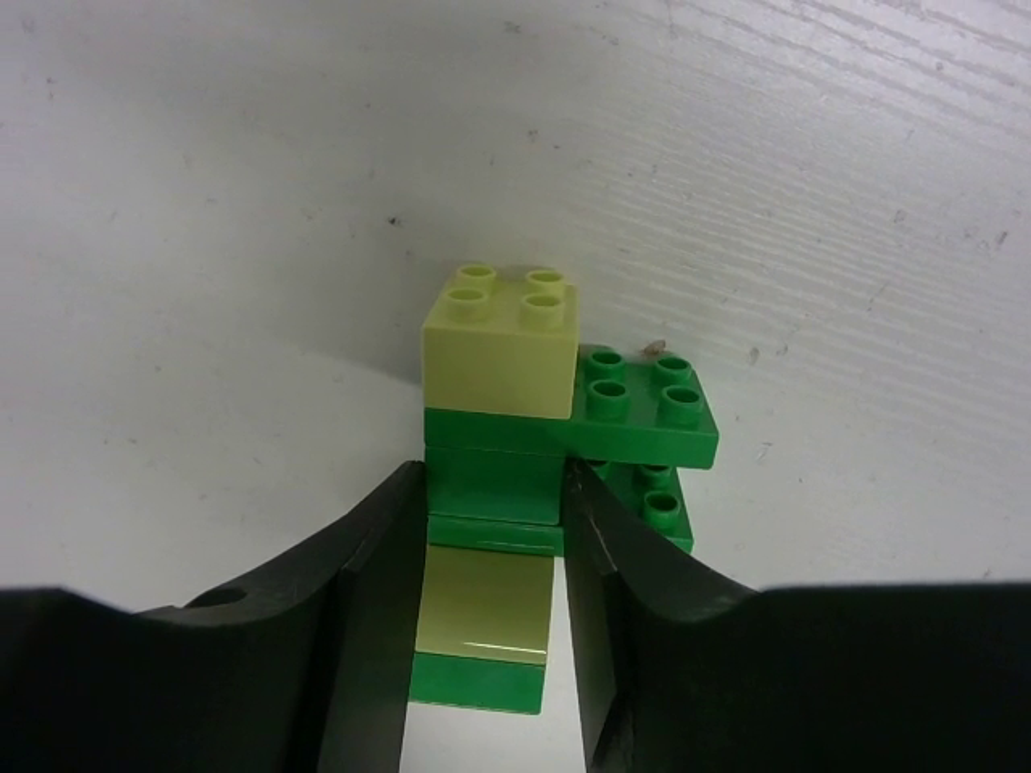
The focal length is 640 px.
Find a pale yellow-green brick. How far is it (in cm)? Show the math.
Pixel: (500, 337)
Endpoints: (422, 333), (578, 346)
Apparent size = √((578 − 422)² + (346 − 333)²) = 157 px
Real size ≈ 3.1 cm
Depth = focal length × real size / apparent size = 640 × 3.1 / 157 = 12.6 cm
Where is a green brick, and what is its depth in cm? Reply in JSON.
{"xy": [471, 483], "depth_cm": 14.5}
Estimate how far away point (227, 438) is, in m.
0.183
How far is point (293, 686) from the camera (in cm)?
6.1
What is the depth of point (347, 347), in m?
0.166
